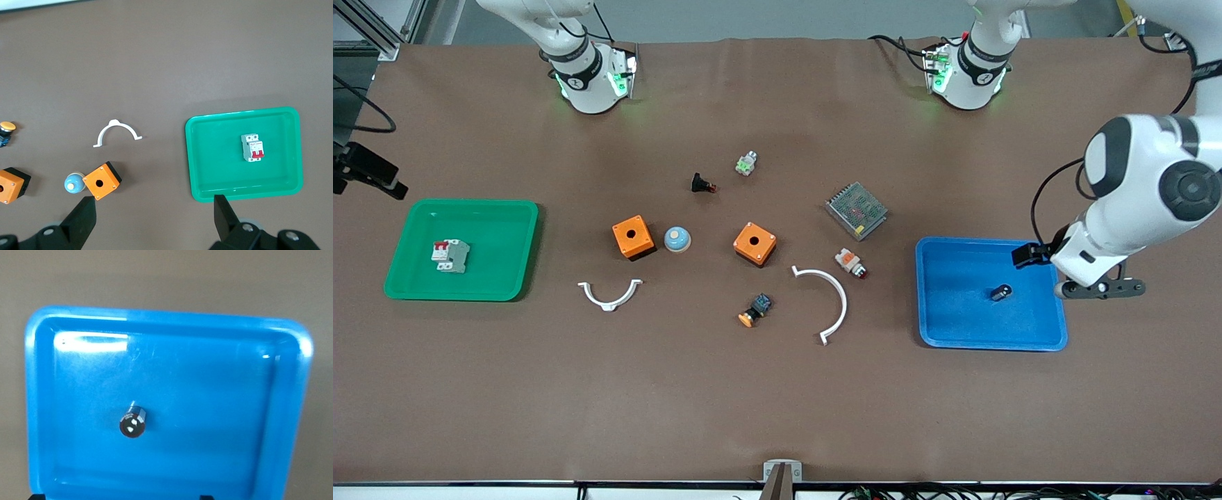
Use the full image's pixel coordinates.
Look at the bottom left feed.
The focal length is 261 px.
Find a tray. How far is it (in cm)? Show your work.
Pixel: (39, 416)
Edge pixels: (27, 406), (298, 425)
Size in pixels = sqrt((298 - 27)**2 + (425 - 406)**2) = 272 px
Actual size ~ 33.3 cm
Depth = focal length * actual size / size in pixels = 261 * 33.3 / 272 = 32.0 cm
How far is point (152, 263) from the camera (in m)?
0.31
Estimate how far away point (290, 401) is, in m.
0.31
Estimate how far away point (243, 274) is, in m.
0.30
